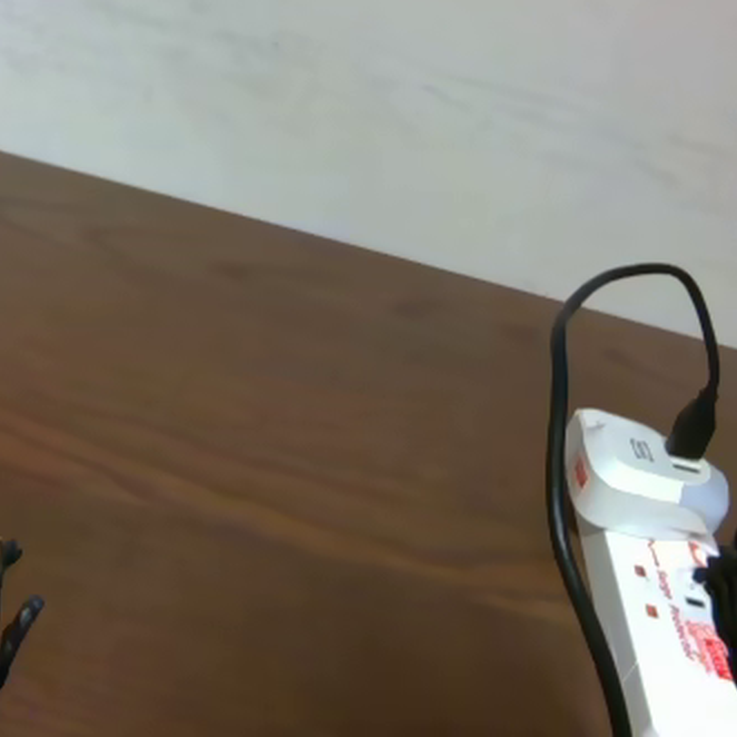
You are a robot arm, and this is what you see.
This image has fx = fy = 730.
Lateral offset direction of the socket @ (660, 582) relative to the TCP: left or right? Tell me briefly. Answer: My answer: right.
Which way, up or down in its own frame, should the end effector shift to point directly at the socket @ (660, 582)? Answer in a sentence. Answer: Move down.
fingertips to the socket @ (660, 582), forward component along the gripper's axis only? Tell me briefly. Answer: Estimated 171 millimeters.
